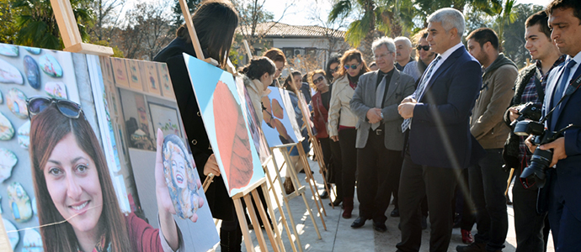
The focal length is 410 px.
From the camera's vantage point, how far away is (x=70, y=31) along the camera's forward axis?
4.07ft

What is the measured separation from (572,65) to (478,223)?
72.6 inches

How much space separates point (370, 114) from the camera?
12.1ft

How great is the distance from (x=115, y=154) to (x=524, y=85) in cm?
232

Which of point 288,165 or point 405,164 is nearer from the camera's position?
point 405,164

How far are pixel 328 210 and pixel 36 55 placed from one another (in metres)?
4.03

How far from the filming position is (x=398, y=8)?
16.7 metres

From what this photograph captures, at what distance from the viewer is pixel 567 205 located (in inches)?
69.2

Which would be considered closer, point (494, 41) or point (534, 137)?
point (534, 137)

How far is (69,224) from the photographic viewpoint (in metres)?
1.04

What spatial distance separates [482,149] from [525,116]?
0.77 metres

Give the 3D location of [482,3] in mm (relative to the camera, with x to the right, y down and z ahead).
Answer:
(6835, -4371, 14742)

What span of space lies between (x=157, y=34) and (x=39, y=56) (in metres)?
28.8

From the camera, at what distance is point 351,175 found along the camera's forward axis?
4352 mm

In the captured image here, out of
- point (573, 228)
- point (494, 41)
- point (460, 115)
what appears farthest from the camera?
point (494, 41)

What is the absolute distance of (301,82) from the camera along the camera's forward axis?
7.50 meters

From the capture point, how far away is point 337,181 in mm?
4934

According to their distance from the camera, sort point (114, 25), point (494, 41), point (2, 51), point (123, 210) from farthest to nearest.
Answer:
point (114, 25)
point (494, 41)
point (123, 210)
point (2, 51)

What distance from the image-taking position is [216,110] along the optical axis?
1.84 metres

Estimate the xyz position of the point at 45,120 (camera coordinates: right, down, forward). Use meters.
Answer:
(-0.61, -0.01, 1.03)

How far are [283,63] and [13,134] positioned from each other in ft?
12.9

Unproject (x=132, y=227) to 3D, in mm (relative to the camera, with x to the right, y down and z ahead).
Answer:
(-483, 311, 1265)

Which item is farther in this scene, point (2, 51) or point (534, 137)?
point (534, 137)
